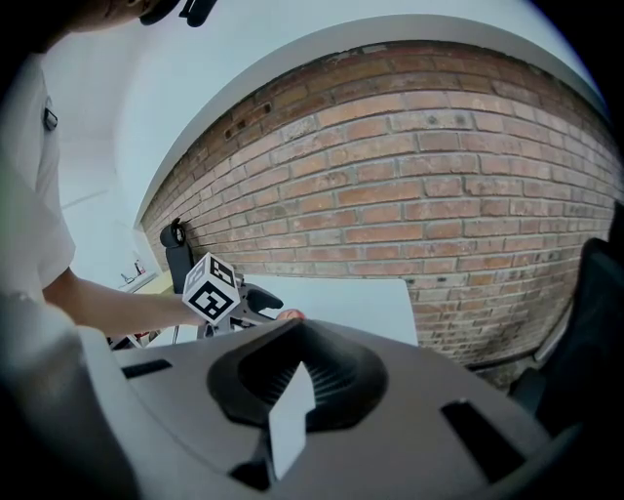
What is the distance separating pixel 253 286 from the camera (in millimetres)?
313

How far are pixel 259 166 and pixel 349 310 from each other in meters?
0.531

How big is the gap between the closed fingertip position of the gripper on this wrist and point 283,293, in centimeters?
43.5

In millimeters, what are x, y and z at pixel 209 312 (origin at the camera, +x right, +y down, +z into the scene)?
(-155, 96, 189)

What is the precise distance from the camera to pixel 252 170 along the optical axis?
46.5 cm

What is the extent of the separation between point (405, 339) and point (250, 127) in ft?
2.432

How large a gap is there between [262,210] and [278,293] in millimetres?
311

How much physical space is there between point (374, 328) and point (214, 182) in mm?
783

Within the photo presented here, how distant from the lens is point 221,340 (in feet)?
0.220

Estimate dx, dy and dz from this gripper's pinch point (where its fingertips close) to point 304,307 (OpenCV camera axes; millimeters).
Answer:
(-12, 124, 325)

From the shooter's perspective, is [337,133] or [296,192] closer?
[337,133]

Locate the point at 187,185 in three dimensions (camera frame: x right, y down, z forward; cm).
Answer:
(-66.8, -34.7, 62.6)

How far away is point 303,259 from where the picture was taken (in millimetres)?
542

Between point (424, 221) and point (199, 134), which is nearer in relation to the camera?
point (424, 221)

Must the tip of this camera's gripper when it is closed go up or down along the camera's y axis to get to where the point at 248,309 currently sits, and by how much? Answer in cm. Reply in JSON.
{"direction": "down", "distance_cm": 5.6}

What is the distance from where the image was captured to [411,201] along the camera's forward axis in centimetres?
33.6

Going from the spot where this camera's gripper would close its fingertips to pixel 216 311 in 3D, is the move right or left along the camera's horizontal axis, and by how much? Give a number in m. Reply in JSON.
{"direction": "left", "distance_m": 0.136}

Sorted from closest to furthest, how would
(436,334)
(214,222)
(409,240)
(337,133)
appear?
(337,133), (409,240), (436,334), (214,222)

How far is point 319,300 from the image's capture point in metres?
0.444

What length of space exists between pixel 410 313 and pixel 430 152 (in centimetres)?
40.4

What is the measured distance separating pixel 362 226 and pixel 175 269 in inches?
42.51

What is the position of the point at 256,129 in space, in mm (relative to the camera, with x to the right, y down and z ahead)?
(-178, -395, 393)

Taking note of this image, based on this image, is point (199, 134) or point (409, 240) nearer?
point (409, 240)

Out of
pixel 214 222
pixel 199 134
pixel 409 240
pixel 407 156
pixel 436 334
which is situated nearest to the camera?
pixel 407 156

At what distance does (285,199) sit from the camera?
473mm

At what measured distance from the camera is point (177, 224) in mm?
728

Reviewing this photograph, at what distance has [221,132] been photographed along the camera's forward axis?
433 millimetres
